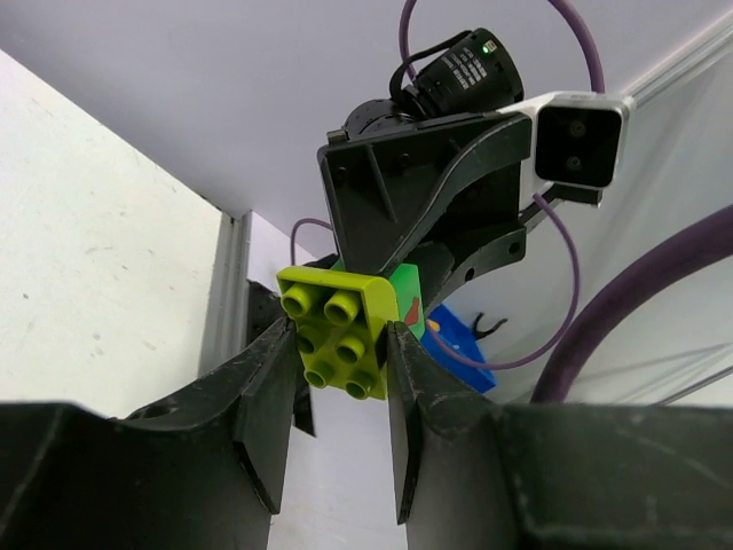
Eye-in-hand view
Tell the distance of the fingers tips to the green-on-lime brick at 339,309. 1.2 cm.
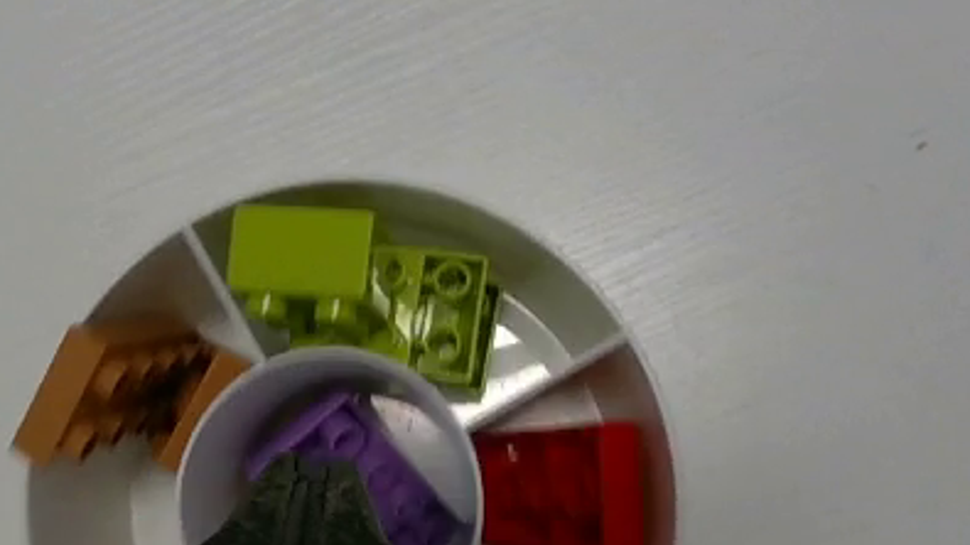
Tell the distance of the fingers tips to the red lego at 561,487. 9.5 cm.
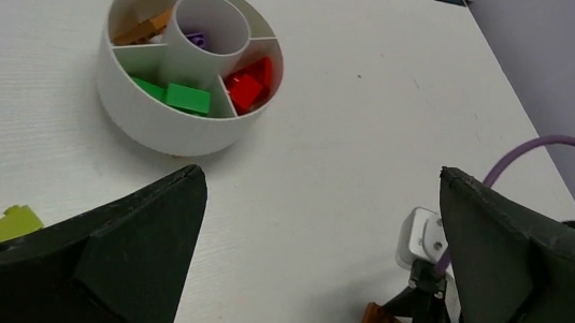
Tell the distance of the fingers tips to the green brick at 189,100. 20.5 cm.
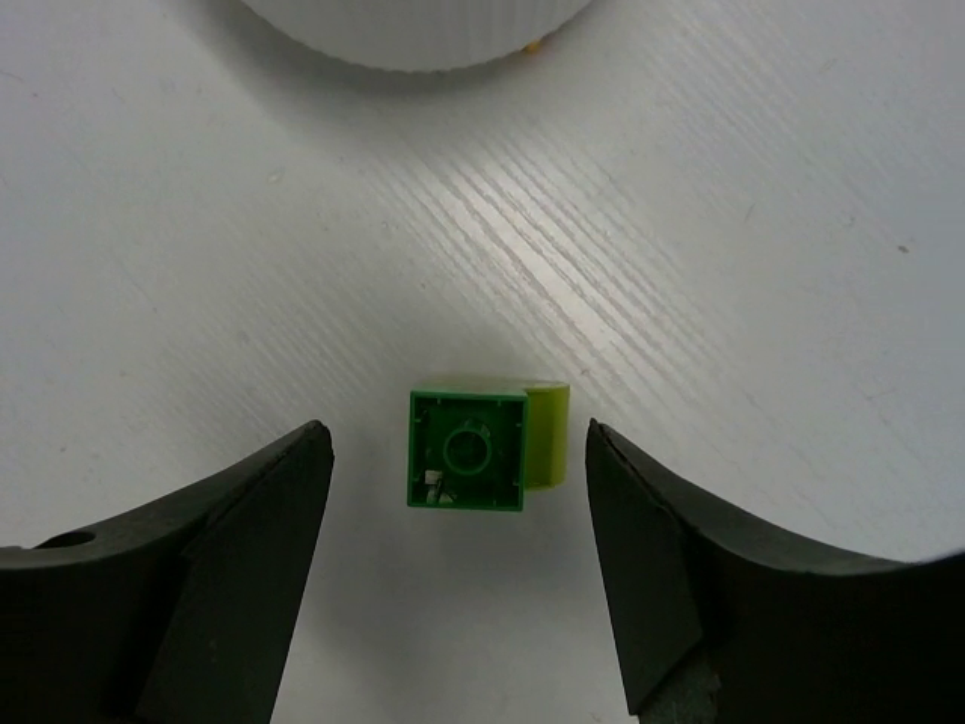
Tell the distance of the fingers tips to the green lego. 1.2 cm.
